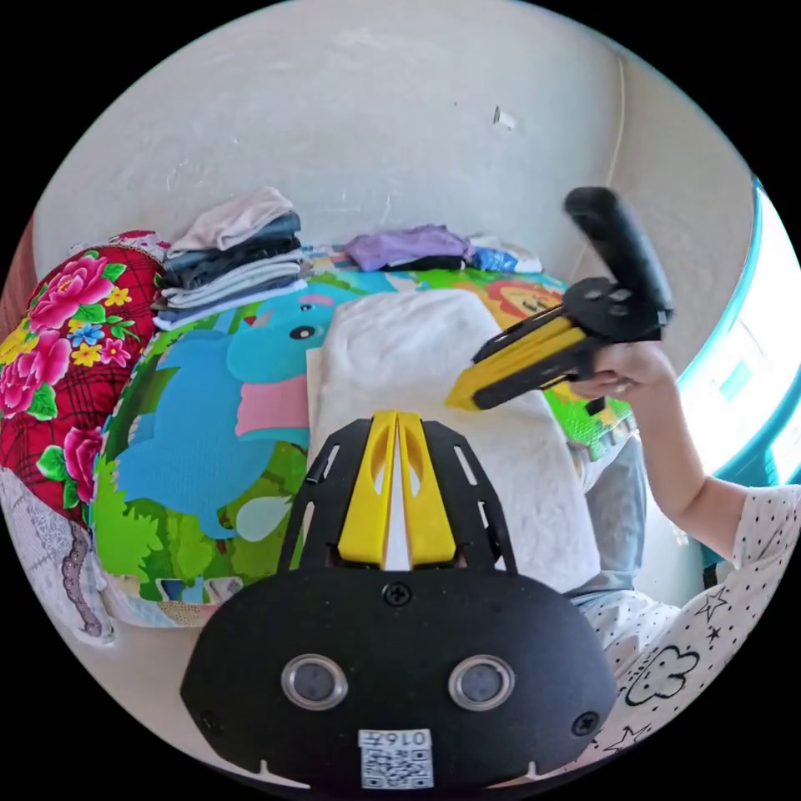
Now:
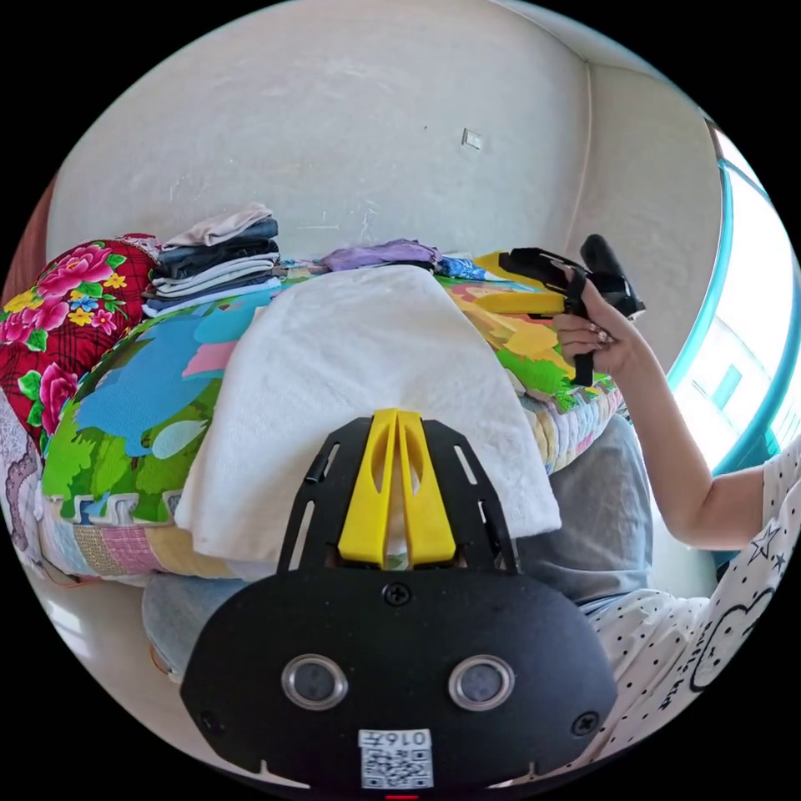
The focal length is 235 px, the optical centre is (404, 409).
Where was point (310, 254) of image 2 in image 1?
[329, 238]
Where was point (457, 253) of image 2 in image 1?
[484, 237]
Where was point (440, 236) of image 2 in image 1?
[467, 218]
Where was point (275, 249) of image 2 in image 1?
[298, 246]
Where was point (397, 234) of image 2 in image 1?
[424, 218]
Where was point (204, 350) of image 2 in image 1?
[248, 391]
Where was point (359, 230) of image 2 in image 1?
[381, 212]
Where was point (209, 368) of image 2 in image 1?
[266, 423]
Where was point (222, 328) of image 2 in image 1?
[259, 357]
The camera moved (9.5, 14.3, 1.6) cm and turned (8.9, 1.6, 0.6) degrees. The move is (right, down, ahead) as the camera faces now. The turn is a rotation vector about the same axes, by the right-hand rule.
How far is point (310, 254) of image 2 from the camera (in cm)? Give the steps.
Same point in image 1: (329, 238)
Lens distortion: too large to triangulate
Depth by eye ≈ 101.1 cm
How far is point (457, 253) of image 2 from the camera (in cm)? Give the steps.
Same point in image 1: (484, 237)
Lens distortion: too large to triangulate
Depth by eye ≈ 124.8 cm
